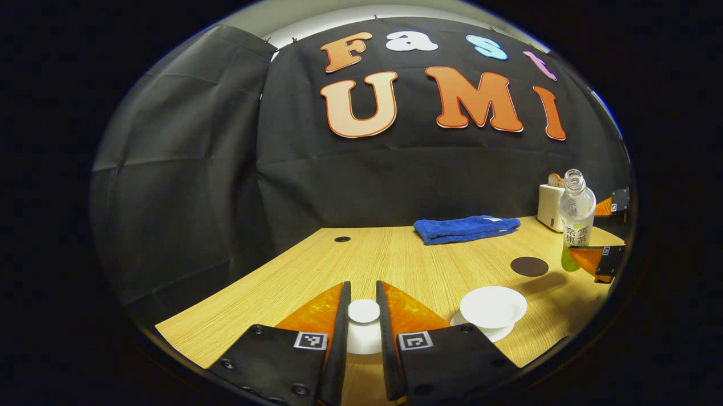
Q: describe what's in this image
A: A fisheye view of a gripper holding a white object over a light wood table with a white bowl-like dish, a blue cloth and a clear bottle by a second gripper, in front of a black backdrop with letters reading "Fast UMI".
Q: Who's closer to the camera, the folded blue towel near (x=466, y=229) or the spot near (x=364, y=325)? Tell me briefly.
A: The spot near (x=364, y=325), by the look of it.
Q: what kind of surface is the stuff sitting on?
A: Light wood-grain tabletop
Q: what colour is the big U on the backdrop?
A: Light orange / peach
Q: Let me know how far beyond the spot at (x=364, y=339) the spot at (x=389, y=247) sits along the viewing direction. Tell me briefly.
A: Approximately 0.458m.
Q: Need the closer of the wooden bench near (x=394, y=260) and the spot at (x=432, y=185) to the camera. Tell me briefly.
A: Closer: the wooden bench near (x=394, y=260)
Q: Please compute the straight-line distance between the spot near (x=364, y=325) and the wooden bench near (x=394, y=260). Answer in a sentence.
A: It's about 0.371m.
